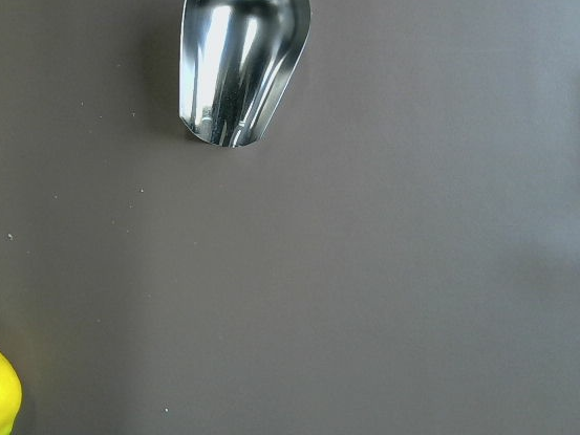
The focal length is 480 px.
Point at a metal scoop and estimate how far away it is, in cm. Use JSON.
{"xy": [245, 25], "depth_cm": 38.5}
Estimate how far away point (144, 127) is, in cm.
40.0
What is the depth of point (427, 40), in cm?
40.7
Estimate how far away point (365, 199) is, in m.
0.403
